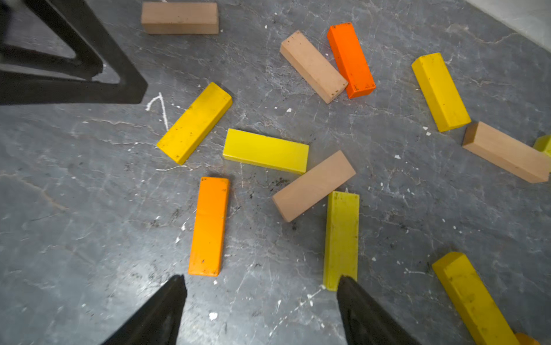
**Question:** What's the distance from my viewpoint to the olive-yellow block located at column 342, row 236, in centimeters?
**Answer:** Approximately 19.9 centimeters

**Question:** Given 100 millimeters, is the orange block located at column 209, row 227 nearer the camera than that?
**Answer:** No

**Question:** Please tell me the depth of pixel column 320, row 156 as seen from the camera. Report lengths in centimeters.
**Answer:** Approximately 23.0 centimeters

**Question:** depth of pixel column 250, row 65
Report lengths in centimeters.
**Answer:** Approximately 24.3 centimeters

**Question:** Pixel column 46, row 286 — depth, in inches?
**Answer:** Approximately 6.8 inches

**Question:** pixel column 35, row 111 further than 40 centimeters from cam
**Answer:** No

